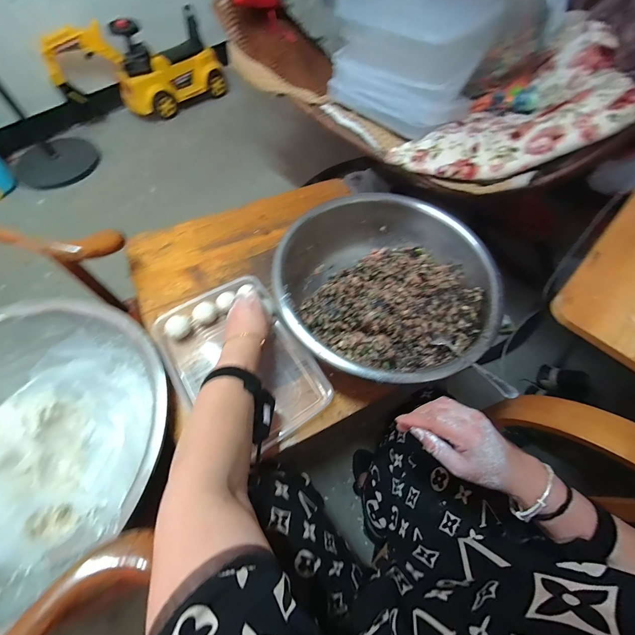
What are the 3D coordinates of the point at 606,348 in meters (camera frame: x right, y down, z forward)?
(0.392, 0.043, 0.411)

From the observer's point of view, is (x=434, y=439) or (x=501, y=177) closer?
(x=434, y=439)

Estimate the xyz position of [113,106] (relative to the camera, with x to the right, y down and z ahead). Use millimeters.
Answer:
(-1210, -1249, 1795)

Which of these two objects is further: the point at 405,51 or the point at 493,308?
the point at 405,51

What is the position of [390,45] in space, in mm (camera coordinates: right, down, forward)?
(214, -799, 894)

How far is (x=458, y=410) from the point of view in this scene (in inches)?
14.14

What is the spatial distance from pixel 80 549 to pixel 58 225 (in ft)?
4.68

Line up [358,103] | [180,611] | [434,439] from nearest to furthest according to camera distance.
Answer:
[180,611] < [434,439] < [358,103]

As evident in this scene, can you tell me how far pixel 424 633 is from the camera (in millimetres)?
217

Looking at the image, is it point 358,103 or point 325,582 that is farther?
point 358,103

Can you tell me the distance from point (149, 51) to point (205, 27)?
13.26 inches

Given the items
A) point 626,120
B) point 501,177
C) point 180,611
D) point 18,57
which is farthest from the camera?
point 18,57

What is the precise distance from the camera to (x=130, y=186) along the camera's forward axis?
153.4 centimetres

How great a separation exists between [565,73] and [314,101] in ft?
2.20

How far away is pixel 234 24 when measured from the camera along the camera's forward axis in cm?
100.9

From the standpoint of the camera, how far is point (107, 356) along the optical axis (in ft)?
2.05

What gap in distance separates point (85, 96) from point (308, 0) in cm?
141.3

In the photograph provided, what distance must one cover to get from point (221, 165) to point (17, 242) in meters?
1.31

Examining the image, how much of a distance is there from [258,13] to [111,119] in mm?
1243

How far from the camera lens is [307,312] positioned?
585mm

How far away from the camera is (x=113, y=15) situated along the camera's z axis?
1.49 meters

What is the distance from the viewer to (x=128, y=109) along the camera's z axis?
180.6 cm

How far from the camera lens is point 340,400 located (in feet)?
1.78
